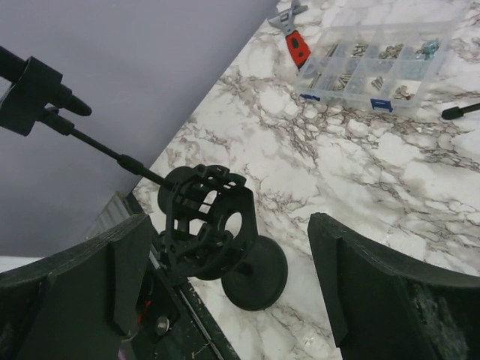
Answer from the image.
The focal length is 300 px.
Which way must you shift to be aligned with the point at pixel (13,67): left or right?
Left.
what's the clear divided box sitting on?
a white marble-patterned surface
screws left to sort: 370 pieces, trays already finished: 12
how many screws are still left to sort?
370 pieces
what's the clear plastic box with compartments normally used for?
sorting and storing small parts
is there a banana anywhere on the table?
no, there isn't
